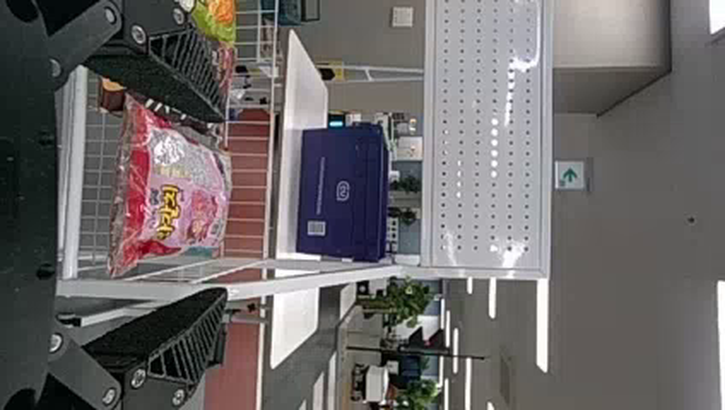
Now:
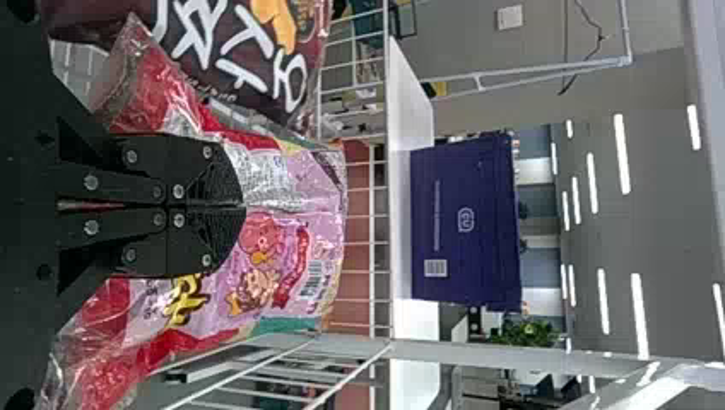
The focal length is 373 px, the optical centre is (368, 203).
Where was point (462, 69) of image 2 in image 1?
[357, 58]
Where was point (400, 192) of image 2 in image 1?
[292, 163]
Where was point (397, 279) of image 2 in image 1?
[284, 235]
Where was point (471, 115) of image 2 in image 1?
[362, 99]
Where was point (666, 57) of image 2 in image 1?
hidden
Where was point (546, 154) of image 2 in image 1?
hidden
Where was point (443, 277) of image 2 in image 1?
[322, 235]
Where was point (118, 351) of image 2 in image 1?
[135, 240]
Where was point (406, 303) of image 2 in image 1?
[290, 255]
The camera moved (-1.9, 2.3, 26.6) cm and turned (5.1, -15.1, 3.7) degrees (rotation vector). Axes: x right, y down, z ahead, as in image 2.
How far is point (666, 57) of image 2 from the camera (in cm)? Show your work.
Same point in image 1: hidden, so can't triangulate
Depth by eye ~ 173.6 cm
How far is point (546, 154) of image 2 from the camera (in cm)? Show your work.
Same point in image 1: hidden, so can't triangulate
Depth by eye ~ 671.3 cm
